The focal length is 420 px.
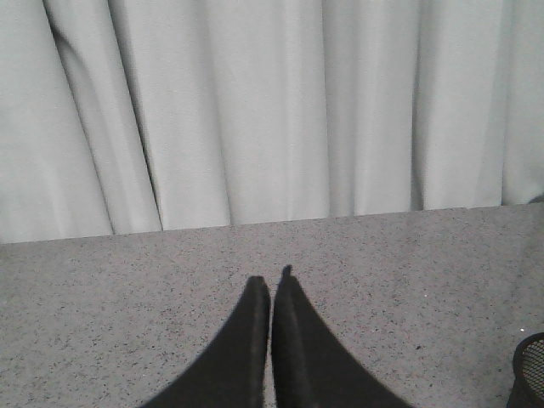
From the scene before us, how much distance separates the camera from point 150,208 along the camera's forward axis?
2.026 feet

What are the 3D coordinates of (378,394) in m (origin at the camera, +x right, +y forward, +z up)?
(0.016, 0.064, -0.032)

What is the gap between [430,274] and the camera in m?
0.53

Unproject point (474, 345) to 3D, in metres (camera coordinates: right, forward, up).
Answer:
(0.203, 0.426, -0.159)

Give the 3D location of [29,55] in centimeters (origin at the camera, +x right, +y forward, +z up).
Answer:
(-30.0, 52.2, 16.2)

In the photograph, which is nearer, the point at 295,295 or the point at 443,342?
the point at 295,295

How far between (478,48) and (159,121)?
0.44 metres

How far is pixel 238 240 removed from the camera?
60.8cm

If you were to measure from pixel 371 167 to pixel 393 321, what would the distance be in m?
0.25

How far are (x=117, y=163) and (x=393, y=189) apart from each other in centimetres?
41.6

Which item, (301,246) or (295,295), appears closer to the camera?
(295,295)

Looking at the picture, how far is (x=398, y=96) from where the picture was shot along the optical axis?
0.61 m

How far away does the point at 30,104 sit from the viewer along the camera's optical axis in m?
0.55

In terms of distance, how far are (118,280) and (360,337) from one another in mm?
304

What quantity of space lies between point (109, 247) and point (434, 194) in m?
0.50

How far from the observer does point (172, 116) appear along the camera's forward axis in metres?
0.56

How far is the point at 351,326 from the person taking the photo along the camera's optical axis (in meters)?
0.45

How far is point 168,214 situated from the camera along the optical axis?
2.051ft

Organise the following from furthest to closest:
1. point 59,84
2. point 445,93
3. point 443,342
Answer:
point 445,93
point 59,84
point 443,342

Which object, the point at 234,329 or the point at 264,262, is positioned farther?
the point at 264,262

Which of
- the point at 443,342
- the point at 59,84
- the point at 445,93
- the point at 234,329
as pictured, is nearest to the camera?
the point at 234,329

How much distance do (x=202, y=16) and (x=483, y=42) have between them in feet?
1.23

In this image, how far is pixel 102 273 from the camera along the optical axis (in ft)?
1.80
